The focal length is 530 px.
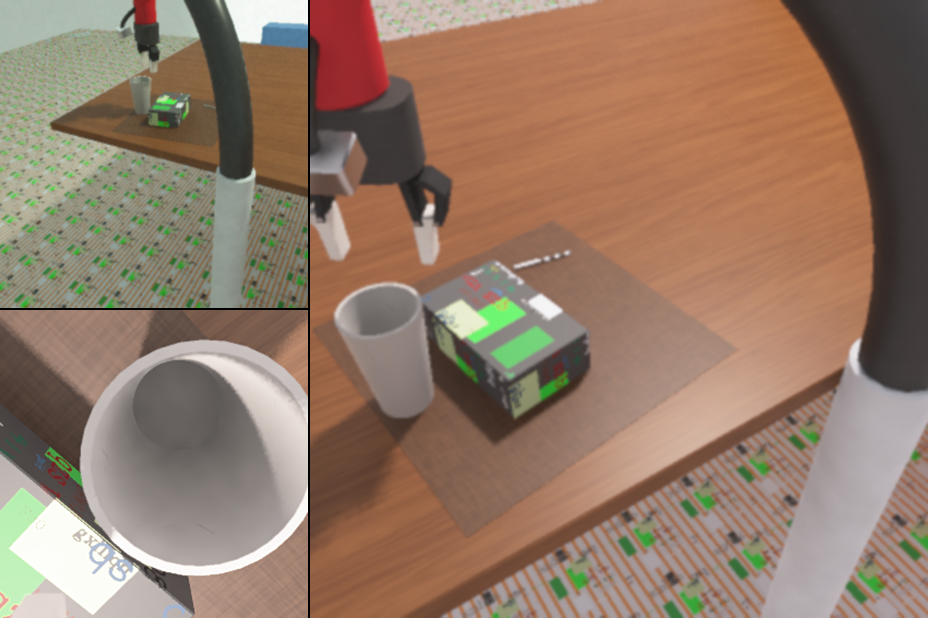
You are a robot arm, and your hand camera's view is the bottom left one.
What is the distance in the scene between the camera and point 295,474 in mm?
166

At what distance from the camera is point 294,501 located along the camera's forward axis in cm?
16.1

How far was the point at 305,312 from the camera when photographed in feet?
0.826

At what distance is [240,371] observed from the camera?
0.183m

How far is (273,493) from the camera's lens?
17.6cm

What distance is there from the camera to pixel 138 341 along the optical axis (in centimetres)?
25.3

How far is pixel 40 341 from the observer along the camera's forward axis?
252 millimetres
